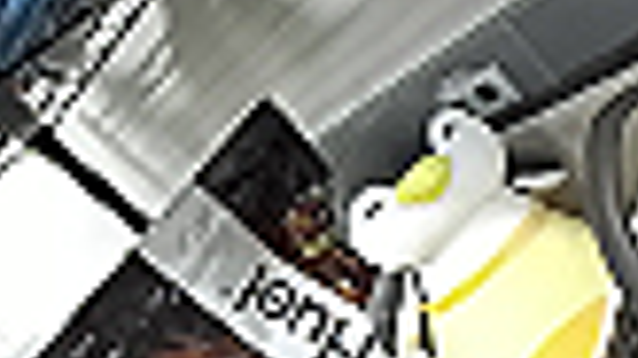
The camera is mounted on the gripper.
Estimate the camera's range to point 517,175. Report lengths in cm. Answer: 48.2 cm
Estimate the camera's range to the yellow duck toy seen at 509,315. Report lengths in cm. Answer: 35.2 cm
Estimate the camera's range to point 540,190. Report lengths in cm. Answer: 43.3 cm
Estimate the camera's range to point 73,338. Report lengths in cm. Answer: 45.2 cm
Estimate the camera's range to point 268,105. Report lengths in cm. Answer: 53.6 cm
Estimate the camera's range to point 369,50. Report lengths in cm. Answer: 61.1 cm
